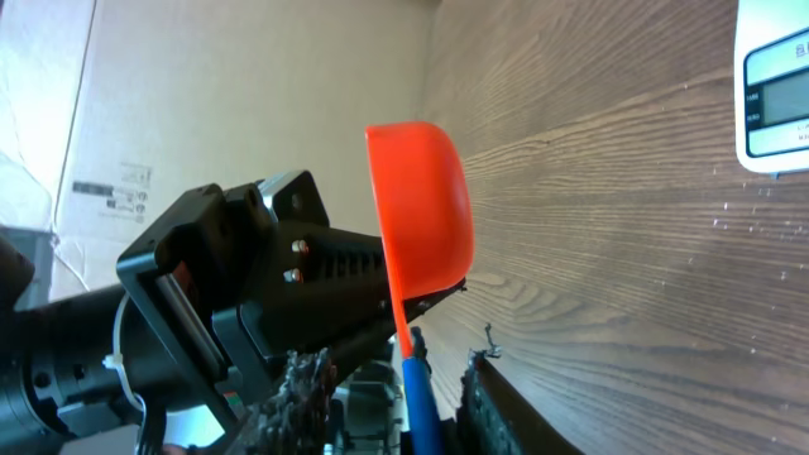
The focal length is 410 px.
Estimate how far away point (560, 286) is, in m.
0.374
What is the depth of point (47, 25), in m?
0.685
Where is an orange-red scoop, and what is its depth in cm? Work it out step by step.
Location: (417, 171)
Opposite edges: (383, 242), (472, 228)
Size in the image = √((472 − 383)² + (242 − 228)²) = 90 px
Real size ≈ 2.9 cm
Distance from the camera = focal length × real size / size in the image = 410 × 2.9 / 90 = 13.2 cm
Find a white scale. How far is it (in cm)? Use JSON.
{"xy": [771, 58], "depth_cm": 20.4}
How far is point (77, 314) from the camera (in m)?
0.144
